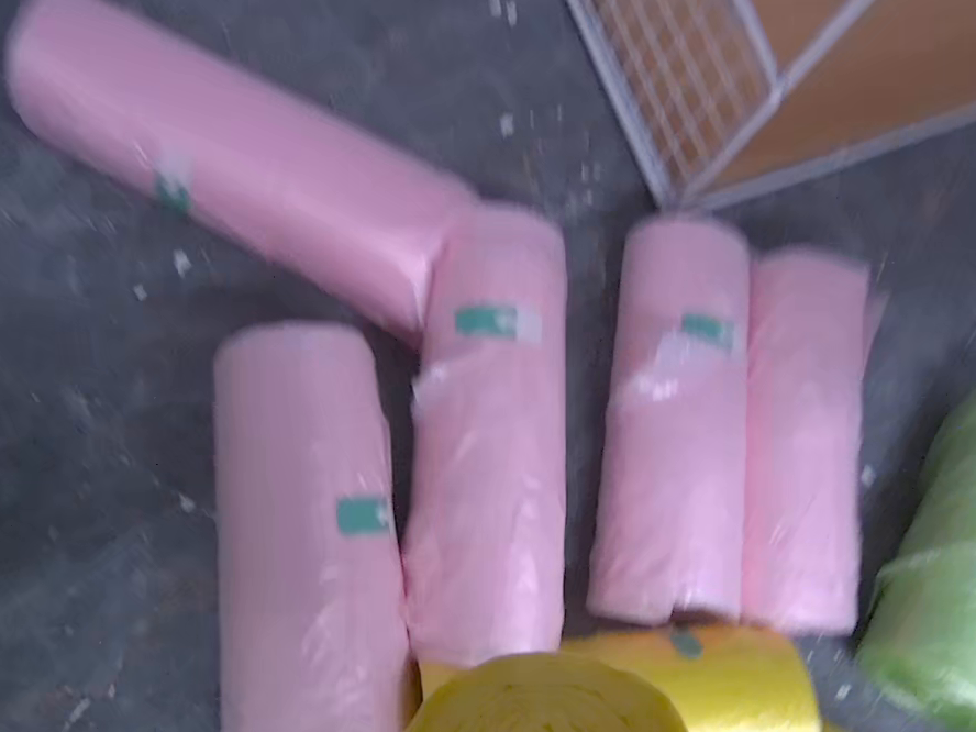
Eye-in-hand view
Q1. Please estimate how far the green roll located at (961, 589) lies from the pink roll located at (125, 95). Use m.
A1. About 0.318m.

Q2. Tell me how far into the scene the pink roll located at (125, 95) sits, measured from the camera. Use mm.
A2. About 214mm.

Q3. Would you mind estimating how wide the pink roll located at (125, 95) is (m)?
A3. About 0.044m.

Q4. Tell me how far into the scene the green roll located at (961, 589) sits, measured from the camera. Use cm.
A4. About 27.4cm.

